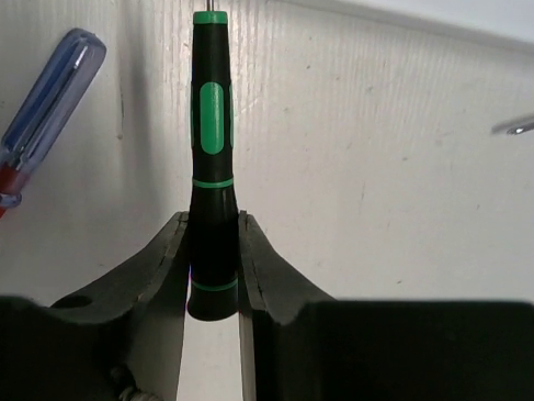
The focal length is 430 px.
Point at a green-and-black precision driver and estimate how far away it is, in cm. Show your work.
Position in the image: (212, 237)
Edges: (191, 113), (232, 112)
Size in pixels = sqrt((232 - 191)^2 + (113 - 112)^2) = 41 px
Real size: about 1.2 cm
Distance = focal length * real size / size in pixels = 430 * 1.2 / 41 = 12.6 cm
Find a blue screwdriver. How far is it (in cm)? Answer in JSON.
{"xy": [77, 58], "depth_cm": 17.3}
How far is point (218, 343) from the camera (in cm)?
25.1
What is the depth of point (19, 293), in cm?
21.1
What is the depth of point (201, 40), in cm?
12.4
